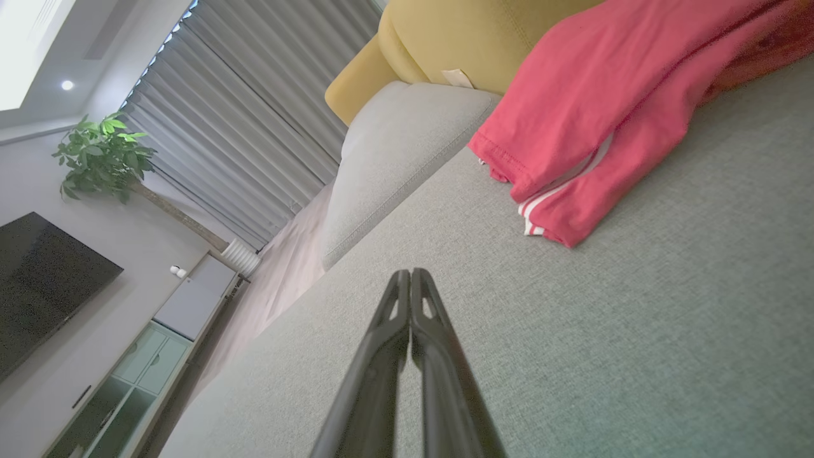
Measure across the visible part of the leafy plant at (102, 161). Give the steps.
Real size ≈ 77.6 cm
Edges: (68, 197), (131, 132)
Size in pixels = √((131 − 68)² + (197 − 132)²) = 91 px
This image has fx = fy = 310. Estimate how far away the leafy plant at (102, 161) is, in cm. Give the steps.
Depth = focal length × real size / size in pixels = 310 × 77.6 / 91 = 264.4 cm
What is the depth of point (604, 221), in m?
0.19
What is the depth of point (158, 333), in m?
2.09
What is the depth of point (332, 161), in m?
3.72
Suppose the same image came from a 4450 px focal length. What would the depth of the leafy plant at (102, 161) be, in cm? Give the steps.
Depth = focal length × real size / size in pixels = 4450 × 77.6 / 91 = 3794.7 cm
